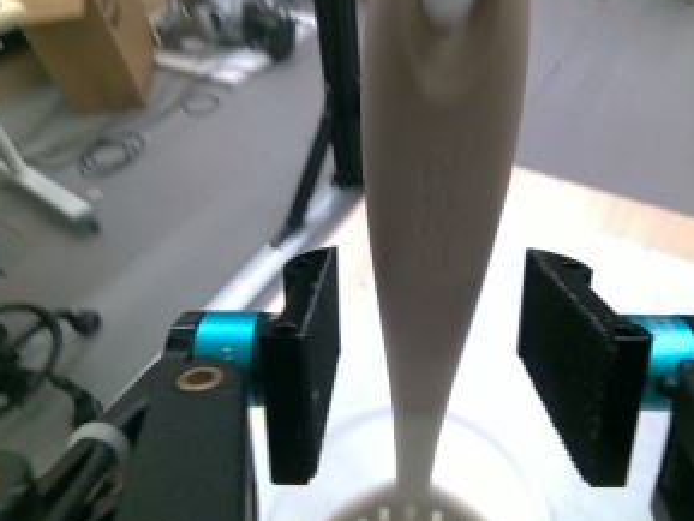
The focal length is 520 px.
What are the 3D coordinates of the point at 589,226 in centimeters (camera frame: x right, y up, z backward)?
(29.2, 4.0, -60.8)

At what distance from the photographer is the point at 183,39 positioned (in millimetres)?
2367

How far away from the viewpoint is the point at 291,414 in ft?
0.261

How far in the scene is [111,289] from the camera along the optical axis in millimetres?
1460

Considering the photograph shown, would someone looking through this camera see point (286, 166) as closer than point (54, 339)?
No

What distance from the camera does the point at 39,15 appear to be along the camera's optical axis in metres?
1.714

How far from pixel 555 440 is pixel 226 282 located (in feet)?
3.731

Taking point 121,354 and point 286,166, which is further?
point 286,166

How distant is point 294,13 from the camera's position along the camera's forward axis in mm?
2508

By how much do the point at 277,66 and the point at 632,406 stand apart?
2410mm

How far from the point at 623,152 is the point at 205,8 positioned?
1.759m

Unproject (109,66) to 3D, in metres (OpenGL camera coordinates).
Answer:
(-0.874, 0.719, -1.988)

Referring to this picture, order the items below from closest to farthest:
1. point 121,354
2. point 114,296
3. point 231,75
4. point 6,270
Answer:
point 121,354 → point 114,296 → point 6,270 → point 231,75

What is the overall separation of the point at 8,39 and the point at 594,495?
2598mm

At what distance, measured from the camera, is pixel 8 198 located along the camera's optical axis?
69.79 inches

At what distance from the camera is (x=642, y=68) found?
2083mm

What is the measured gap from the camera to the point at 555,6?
2564 mm

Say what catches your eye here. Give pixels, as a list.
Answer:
- handle (438, 219)
